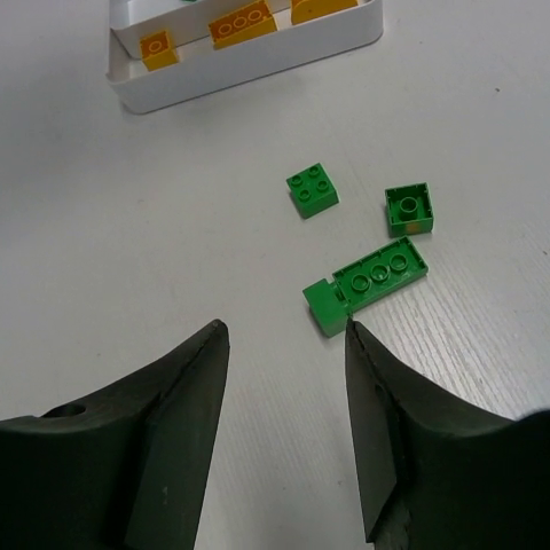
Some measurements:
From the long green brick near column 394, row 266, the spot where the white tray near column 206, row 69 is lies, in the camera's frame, 15.9 cm left, 18.8 cm up and 8.4 cm forward.
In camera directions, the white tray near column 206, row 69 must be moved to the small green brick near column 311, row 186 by 9.7 cm right, 12.3 cm down and 5.8 cm back.
